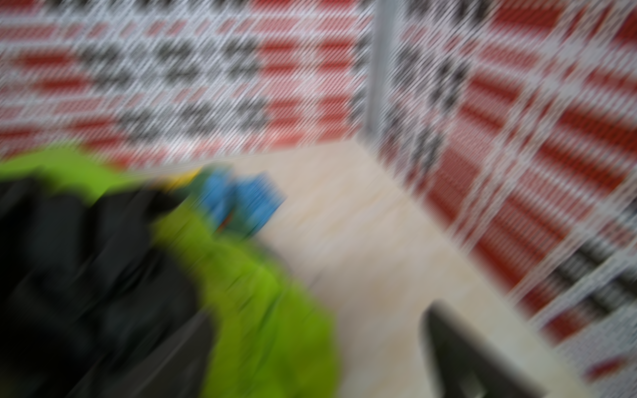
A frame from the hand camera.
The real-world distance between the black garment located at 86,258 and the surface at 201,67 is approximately 387 mm.
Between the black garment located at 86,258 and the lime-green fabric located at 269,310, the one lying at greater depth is the lime-green fabric.
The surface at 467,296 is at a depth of 247 mm.
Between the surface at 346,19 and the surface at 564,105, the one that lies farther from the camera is the surface at 346,19.
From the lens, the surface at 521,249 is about 277 mm away.
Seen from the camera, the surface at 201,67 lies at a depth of 409 mm.
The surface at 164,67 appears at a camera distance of 395 mm.
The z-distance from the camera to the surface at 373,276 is 264 mm.
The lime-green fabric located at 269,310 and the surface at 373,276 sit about 131 mm from each other.
